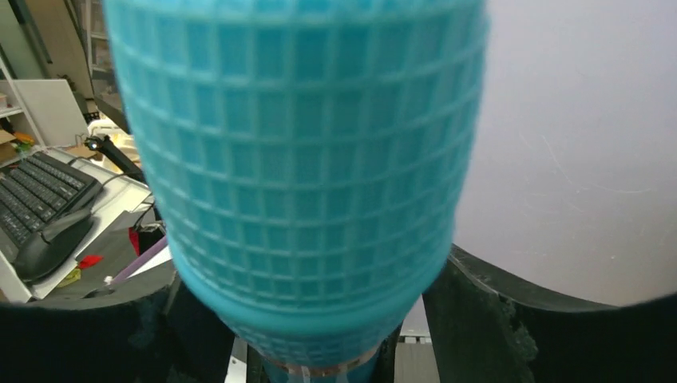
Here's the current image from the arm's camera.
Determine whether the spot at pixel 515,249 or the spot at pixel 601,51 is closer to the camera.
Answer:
spot at pixel 601,51
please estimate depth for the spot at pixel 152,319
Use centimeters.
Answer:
7.1
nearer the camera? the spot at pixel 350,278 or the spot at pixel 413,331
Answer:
spot at pixel 350,278
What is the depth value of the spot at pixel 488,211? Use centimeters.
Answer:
60.9
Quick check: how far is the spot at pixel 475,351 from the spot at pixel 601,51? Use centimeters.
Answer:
55.7
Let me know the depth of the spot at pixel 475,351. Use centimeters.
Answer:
8.4
